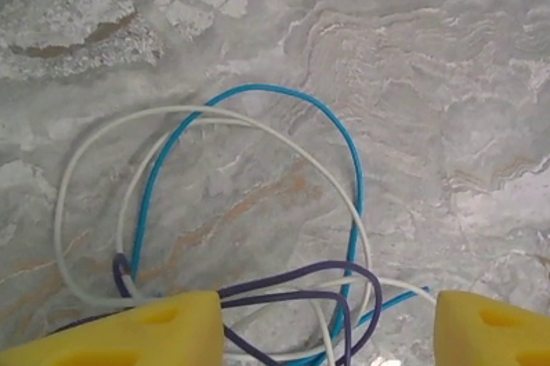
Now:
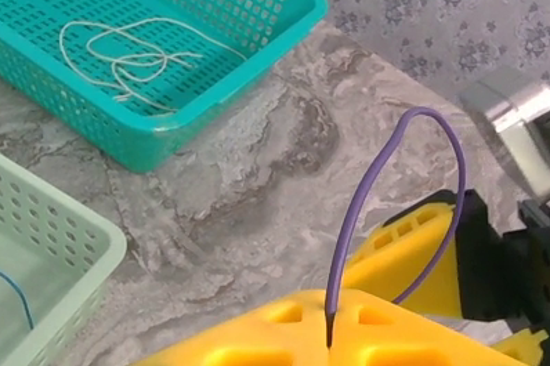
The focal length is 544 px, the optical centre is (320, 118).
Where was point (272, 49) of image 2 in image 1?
out of view
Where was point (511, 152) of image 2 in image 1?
moved
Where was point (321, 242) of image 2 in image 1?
out of view
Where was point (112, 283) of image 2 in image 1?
out of view
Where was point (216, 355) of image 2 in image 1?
on the gripper
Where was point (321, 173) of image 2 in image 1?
out of view
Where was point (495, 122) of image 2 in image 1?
moved
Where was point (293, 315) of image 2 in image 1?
on the gripper
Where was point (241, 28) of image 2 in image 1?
out of view
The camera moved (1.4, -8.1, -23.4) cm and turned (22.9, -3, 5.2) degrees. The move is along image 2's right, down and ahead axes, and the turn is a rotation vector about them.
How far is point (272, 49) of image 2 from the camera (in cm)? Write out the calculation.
In image 1: out of view, so can't triangulate
Depth ≈ 45.7 cm
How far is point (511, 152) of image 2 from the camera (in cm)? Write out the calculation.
In image 1: it moved, so can't triangulate
Depth ≈ 18.2 cm
